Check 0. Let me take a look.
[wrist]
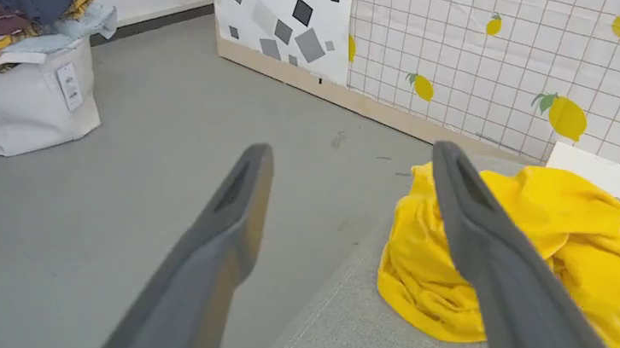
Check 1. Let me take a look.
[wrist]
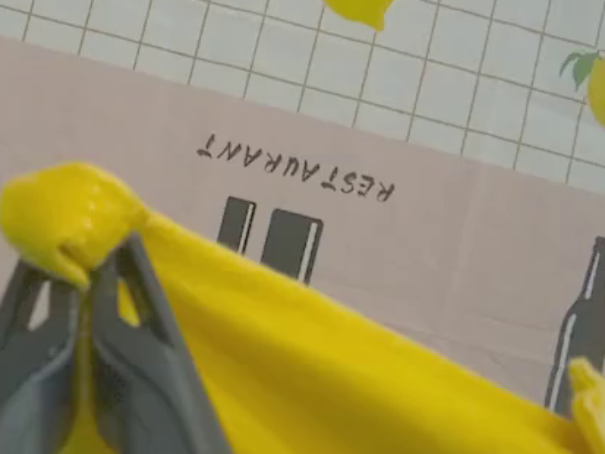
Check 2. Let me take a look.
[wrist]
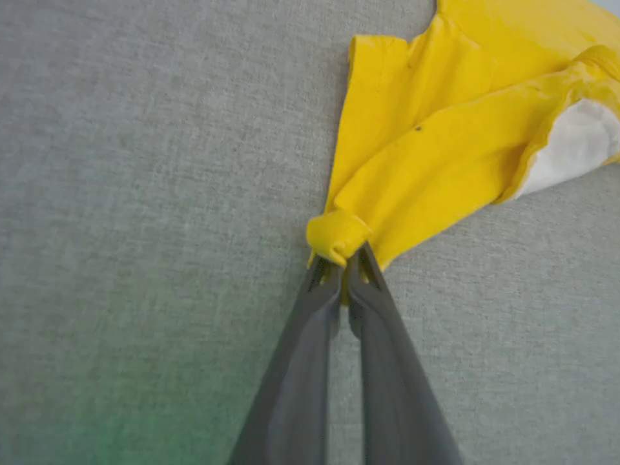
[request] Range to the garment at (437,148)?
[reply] It's roughly 113 mm from the lens.
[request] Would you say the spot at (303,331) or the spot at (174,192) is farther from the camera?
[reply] The spot at (174,192) is the more distant one.
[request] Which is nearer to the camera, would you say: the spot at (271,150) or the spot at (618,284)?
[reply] Pretty sure it's the spot at (271,150).
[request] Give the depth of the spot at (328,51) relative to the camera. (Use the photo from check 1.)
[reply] Maybe 706 mm.
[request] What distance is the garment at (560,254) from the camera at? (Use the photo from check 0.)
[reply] Somewhere near 285 mm.
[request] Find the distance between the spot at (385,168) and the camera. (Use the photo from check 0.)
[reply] Looks like 1056 mm.
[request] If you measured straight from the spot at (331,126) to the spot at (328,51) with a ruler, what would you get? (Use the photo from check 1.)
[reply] About 70 mm apart.
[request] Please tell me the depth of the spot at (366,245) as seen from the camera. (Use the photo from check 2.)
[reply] I'd say 92 mm.
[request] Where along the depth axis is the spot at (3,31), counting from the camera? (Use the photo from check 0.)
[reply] About 862 mm.
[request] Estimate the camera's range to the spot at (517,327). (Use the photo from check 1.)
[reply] I'd estimate 750 mm.
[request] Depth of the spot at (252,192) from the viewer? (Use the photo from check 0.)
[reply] Close to 95 mm.
